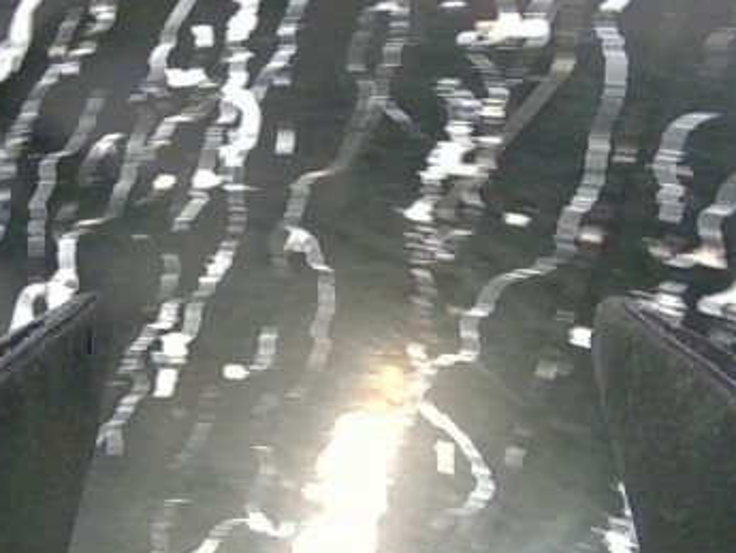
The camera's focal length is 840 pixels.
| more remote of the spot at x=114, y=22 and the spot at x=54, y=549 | spot at x=114, y=22 |
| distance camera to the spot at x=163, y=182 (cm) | 36.3 |
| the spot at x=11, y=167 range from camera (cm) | 39.6 |
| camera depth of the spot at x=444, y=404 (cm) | 30.6 |
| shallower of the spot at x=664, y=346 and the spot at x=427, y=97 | spot at x=664, y=346 |
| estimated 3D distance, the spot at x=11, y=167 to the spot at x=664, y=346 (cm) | 35.5 |
